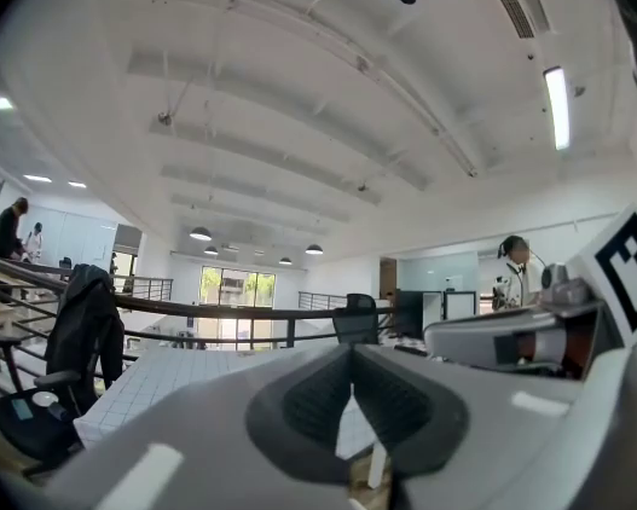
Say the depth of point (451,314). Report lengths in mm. I'd say 1568 mm.
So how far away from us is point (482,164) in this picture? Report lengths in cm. I'd estimate 220.6 cm.
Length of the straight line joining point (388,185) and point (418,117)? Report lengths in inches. Straight line: 73.9 in.
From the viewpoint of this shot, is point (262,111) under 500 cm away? Yes.
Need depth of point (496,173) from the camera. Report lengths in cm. Its depth is about 217.8 cm.
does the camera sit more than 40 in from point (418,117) Yes.
